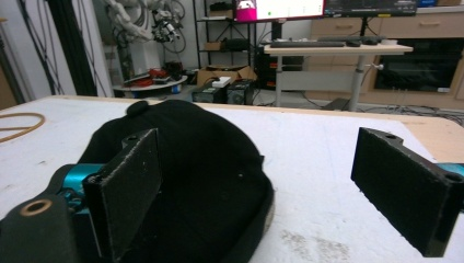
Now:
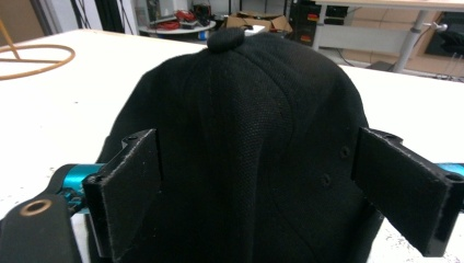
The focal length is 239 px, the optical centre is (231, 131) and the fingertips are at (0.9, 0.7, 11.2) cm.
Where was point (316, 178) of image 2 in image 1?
[216, 194]
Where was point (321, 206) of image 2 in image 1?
[218, 215]
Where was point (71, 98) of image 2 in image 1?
[36, 159]
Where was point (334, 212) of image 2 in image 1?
[229, 218]
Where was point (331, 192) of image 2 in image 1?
[228, 203]
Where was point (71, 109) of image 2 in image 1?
[37, 168]
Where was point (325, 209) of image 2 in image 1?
[222, 217]
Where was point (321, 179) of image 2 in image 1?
[220, 195]
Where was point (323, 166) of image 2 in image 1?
[222, 185]
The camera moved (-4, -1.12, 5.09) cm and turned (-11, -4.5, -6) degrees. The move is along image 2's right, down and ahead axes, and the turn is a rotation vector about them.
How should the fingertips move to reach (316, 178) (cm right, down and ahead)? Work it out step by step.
In image 1: (216, 194)
Lens distortion: small
Corrected for the turn = (216, 194) rotated by (11, 4.5, 6) degrees = (231, 146)
Shift in x = 231 - 316 = -85 px
Pixels from centre = 231 - 231 = 0 px
Depth = (focal length · move right - pixels from centre · move ahead) / shift = (239 · (-4) - 0 · 5.09) / (-85) = (-956 - 0) / (-85) = -956 / (-85) = 11.2 cm
Right of the camera = (x - centre x) · depth / focal length = (316 - 231) · 11.2 / 239 = 4.0 cm
Down from the camera = (y - centre y) · depth / focal length = (178 - 131) · 11.2 / 239 = 2.2 cm
From the fingertips = (right, down, depth) - fingertips = (4.0, 2.2, 11.2) - (0.9, 0.7, 11.2) = (3.1, 1.5, 0.0) cm
Would the fingertips close on that exact spot? maybe
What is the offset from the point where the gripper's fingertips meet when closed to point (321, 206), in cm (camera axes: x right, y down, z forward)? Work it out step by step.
In image 1: (218, 215)
Lens distortion: small
Corrected for the turn = (218, 215) rotated by (11, 4.5, 6) degrees = (231, 165)
Shift in x = 231 - 321 = -90 px
Pixels from centre = 231 - 231 = 0 px
Depth = (focal length · move right - pixels from centre · move ahead) / shift = (239 · (-4) - 0 · 5.09) / (-90) = (-956 - 0) / (-90) = -956 / (-90) = 10.6 cm
Right of the camera = (x - centre x) · depth / focal length = (321 - 231) · 10.6 / 239 = 4.0 cm
Down from the camera = (y - centre y) · depth / focal length = (206 - 131) · 10.6 / 239 = 3.3 cm
From the fingertips = (right, down, depth) - fingertips = (4.0, 3.3, 10.6) - (0.9, 0.7, 11.2) = (3.1, 2.6, -0.6) cm
Would the fingertips close on that exact spot? no
